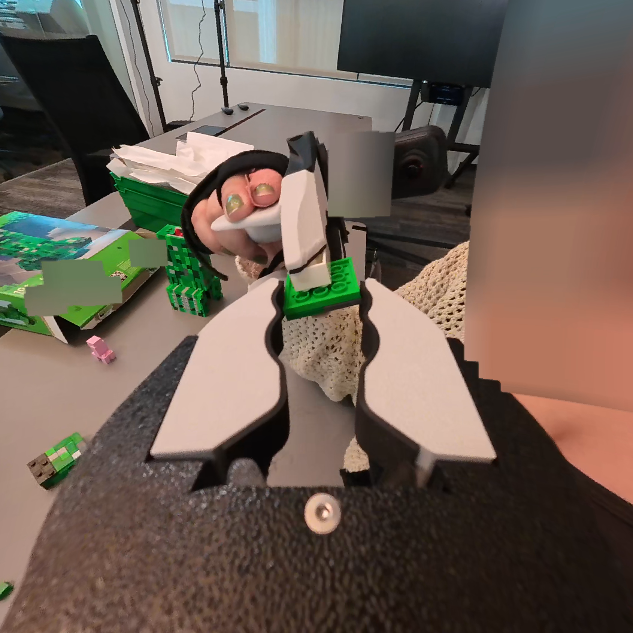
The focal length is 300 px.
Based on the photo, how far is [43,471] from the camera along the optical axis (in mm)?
330

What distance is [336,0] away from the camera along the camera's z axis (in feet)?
9.598

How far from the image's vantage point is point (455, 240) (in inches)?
90.71

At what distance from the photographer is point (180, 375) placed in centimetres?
8.1

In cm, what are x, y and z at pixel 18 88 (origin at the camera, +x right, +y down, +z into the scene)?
(-251.1, -192.3, 249.3)

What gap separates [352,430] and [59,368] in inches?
16.73

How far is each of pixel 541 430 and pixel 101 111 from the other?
1735 mm

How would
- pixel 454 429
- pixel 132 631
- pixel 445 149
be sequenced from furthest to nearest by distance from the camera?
pixel 445 149
pixel 454 429
pixel 132 631

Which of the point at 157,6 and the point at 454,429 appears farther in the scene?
the point at 157,6

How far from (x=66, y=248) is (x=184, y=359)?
23.85 inches

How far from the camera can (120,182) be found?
66.3cm

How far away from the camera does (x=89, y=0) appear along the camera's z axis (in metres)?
2.896

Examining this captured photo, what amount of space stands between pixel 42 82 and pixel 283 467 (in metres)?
1.492

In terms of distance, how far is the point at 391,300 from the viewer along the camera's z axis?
110 millimetres

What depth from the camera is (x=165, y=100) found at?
373.1 cm

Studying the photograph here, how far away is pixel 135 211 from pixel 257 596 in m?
0.843

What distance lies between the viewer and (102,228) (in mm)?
588

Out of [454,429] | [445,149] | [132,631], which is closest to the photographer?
[132,631]

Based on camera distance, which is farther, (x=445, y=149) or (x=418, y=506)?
(x=445, y=149)

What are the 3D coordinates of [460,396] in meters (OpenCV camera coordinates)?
(0.036, 0.020, 0.075)

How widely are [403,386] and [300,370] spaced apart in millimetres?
292

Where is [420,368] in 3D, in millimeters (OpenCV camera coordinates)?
(29, 14, 83)

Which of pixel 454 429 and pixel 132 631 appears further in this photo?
pixel 454 429
